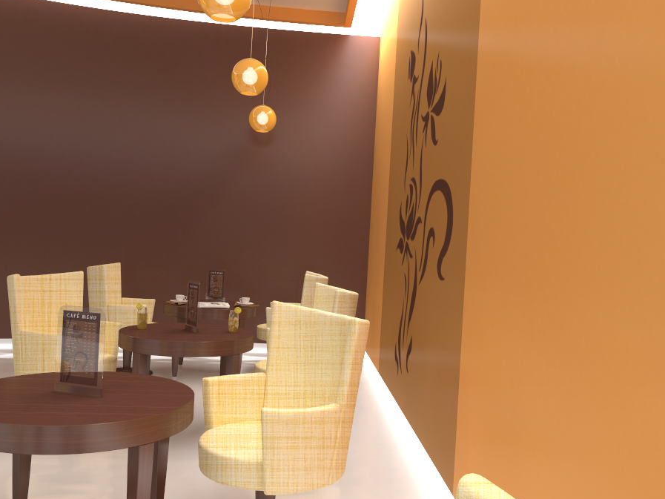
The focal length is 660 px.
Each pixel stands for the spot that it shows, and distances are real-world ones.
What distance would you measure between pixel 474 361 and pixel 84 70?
608 cm

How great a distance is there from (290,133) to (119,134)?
6.35 feet

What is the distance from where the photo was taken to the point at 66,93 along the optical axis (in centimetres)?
728

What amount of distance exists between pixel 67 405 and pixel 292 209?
554 cm

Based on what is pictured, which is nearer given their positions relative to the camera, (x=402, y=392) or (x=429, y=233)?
(x=429, y=233)

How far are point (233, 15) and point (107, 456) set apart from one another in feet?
8.53

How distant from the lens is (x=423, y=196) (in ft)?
14.6

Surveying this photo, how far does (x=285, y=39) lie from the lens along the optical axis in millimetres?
7746

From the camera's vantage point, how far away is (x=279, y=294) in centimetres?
777

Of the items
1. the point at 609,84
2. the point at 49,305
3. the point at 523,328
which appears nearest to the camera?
the point at 609,84

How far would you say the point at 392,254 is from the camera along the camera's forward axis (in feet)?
19.0

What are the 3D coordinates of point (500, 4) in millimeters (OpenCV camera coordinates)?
(733, -1066, 2867)

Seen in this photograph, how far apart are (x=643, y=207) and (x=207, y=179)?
6.51m

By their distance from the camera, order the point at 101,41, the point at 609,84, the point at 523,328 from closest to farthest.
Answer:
1. the point at 609,84
2. the point at 523,328
3. the point at 101,41

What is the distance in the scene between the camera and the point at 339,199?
7.81 metres

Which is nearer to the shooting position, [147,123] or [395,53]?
[395,53]

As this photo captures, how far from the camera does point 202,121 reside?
7640mm

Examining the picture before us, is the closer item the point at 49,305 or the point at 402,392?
the point at 49,305

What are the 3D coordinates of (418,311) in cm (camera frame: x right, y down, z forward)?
(58, 42, 441)

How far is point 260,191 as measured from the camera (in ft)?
25.4

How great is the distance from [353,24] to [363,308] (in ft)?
10.9

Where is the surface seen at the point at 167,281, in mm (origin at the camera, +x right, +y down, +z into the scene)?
(-1908, 368, 7595)

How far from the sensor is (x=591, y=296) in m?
1.82
